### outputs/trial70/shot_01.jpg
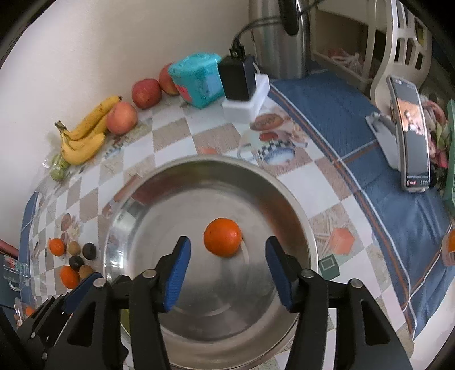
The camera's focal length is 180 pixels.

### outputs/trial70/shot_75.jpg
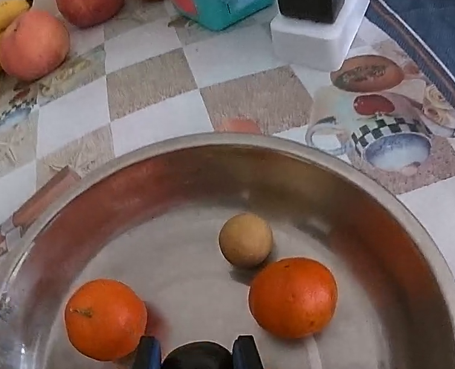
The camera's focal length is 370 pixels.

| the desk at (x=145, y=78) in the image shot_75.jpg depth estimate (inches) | 11 |
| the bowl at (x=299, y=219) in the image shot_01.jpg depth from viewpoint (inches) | 6 |
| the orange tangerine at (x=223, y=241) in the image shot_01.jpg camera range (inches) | 6 |
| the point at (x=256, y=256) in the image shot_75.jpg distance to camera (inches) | 7 |
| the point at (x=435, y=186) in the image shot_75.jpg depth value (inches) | 7 |
